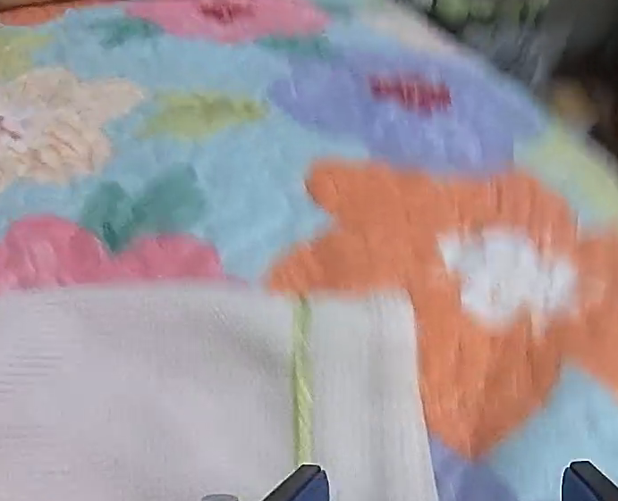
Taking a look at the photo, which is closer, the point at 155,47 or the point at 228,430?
the point at 228,430

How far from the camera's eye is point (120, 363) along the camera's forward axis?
0.194 metres

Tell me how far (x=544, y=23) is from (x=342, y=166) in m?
1.279

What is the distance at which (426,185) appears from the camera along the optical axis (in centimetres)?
28.3

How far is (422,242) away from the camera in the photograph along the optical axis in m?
0.250

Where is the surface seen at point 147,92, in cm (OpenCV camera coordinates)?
(-9.0, -8.6, 34.7)

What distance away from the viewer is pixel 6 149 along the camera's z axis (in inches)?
11.76

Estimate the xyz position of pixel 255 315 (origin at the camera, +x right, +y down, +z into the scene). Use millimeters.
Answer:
(-17, 21, 212)

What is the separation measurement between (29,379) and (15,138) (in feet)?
0.547

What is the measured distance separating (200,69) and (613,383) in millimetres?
286

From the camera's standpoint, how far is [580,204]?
28.2cm

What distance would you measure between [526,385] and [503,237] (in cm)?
7.8

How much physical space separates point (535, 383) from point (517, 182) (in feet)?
0.405

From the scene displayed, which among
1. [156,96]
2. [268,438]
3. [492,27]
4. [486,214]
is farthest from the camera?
[492,27]

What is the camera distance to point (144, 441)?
17.3 centimetres

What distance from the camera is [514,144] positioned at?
32.4 cm

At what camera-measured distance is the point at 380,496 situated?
0.163 metres

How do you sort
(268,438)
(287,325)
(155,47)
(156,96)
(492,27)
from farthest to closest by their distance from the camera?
(492,27)
(155,47)
(156,96)
(287,325)
(268,438)

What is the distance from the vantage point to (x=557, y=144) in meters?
0.330

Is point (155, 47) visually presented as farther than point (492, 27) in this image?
No

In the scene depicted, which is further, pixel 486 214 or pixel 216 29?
pixel 216 29

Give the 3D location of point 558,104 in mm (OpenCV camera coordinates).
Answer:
(598, -372, 1527)

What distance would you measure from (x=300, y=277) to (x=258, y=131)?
0.354 ft
